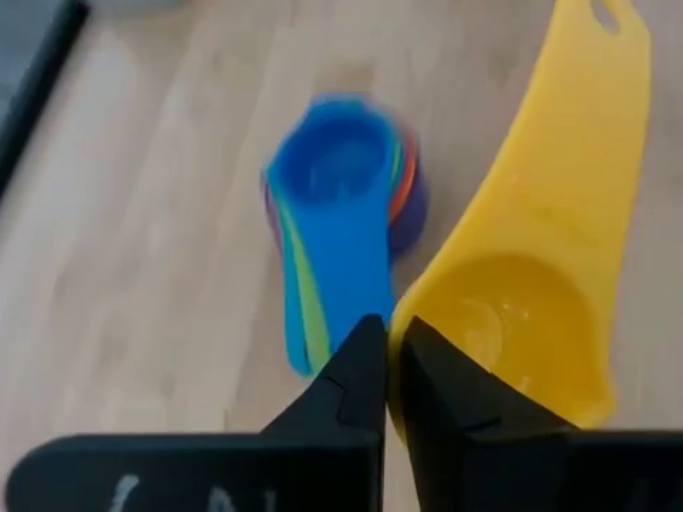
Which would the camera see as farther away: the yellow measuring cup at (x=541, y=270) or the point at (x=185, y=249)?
the point at (x=185, y=249)

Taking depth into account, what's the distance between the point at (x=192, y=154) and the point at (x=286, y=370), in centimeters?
19.5cm

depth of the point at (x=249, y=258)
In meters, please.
0.309m

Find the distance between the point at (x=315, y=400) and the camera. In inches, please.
2.6in

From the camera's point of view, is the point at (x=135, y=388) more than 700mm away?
no

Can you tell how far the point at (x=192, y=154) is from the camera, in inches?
14.4in

